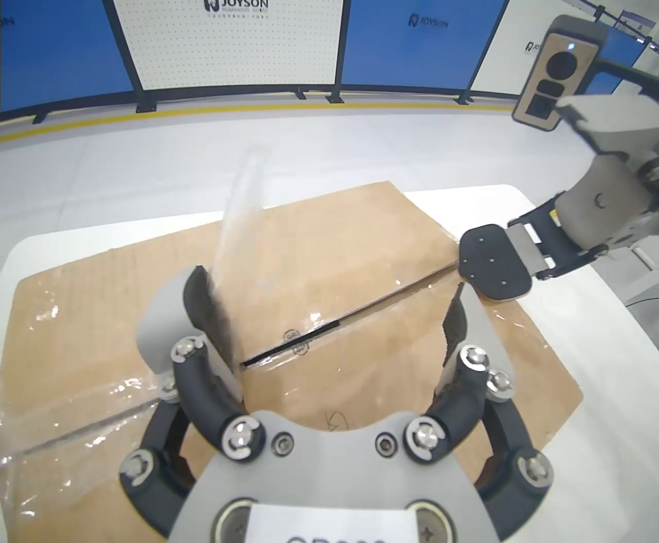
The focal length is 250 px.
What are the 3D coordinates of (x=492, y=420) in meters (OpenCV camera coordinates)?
(0.051, 0.048, 0.076)

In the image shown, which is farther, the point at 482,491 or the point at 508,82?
the point at 508,82

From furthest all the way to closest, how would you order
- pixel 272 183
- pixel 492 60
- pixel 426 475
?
pixel 492 60
pixel 272 183
pixel 426 475

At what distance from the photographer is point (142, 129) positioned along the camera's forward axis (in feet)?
5.161

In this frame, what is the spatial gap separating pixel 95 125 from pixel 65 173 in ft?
1.739

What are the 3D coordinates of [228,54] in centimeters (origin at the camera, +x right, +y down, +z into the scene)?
(-77.2, -159.4, 170.5)

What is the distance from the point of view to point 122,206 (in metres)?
1.188

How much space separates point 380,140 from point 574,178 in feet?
6.072

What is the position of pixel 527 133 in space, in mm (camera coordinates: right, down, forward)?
(2038, -1461, 2446)

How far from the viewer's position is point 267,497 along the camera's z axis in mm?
53

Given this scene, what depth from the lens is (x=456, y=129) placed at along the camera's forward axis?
2204 millimetres

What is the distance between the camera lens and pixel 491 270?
172 mm

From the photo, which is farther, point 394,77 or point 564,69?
point 394,77

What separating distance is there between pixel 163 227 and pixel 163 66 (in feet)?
6.815

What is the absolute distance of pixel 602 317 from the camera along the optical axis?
395 mm

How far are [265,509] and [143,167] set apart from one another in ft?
6.018

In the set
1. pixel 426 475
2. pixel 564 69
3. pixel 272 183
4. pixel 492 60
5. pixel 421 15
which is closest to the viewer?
pixel 426 475

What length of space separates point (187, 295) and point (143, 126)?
7.230 ft

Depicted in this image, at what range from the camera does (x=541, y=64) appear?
144mm

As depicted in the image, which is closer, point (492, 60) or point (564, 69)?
point (564, 69)

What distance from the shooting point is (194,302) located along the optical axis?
93 millimetres

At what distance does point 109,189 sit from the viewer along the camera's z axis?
1.239 metres

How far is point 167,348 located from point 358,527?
0.075 meters
